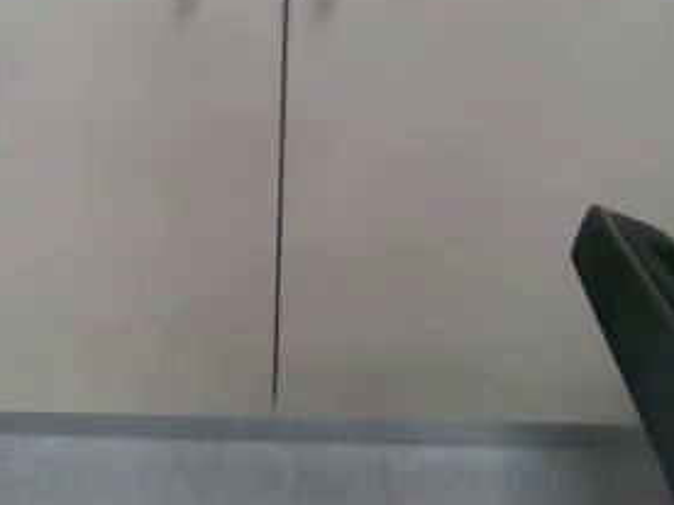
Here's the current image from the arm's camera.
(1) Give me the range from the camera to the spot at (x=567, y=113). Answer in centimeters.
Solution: 53.7 cm.
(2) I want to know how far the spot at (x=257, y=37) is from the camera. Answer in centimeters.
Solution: 48.5 cm.
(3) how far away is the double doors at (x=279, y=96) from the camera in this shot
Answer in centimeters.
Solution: 51.4 cm.
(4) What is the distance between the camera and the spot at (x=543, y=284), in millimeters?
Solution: 648 mm.
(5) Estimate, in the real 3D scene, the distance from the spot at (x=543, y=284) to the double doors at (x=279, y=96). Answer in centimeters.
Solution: 26.9 cm.
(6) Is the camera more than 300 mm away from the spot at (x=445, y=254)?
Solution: Yes.
